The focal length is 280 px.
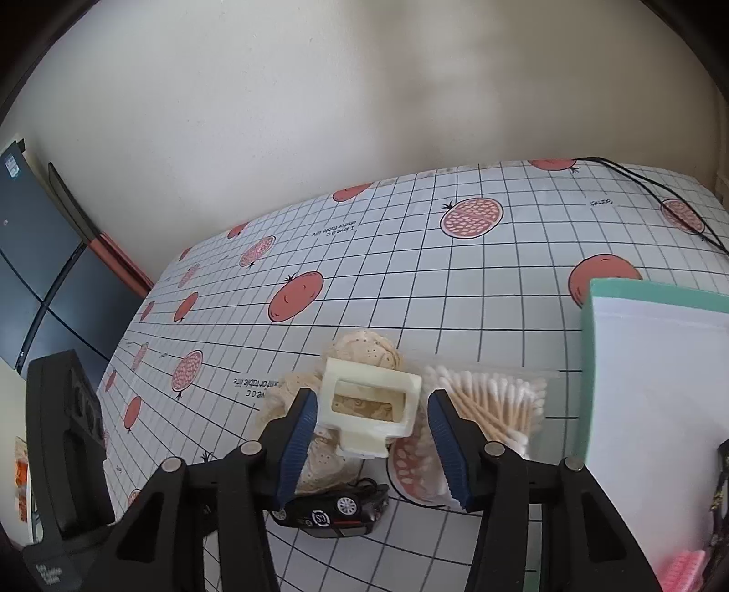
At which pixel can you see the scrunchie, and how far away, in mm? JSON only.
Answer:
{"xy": [360, 351], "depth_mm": 177}

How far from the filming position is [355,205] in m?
0.363

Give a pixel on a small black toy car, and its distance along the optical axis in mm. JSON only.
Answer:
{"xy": [337, 508], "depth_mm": 117}

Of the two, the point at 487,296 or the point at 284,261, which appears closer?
the point at 487,296

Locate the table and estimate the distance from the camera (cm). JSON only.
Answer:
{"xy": [456, 283], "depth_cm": 21.4}

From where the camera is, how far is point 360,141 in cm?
39.1

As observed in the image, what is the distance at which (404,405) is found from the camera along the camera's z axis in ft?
0.460

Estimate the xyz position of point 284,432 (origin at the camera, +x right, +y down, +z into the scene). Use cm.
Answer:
(-2.8, 3.7, 8.4)

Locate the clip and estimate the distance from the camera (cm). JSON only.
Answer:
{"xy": [369, 405], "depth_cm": 14.4}

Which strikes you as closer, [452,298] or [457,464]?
[457,464]

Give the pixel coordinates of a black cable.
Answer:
(661, 201)

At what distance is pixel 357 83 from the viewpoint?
0.304 meters

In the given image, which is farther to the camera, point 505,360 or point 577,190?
point 577,190

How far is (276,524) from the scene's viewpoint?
0.151 meters

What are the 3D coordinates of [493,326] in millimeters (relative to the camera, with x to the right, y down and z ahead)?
(84, 4, 179)

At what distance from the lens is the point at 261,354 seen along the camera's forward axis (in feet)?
0.855

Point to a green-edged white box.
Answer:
(656, 392)

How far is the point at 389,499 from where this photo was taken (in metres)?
0.139

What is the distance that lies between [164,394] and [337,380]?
0.325 meters

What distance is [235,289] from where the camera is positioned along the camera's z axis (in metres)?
0.369

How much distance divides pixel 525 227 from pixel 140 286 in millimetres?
1834

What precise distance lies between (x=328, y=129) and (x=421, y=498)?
1.641 ft

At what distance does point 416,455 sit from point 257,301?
0.851 ft
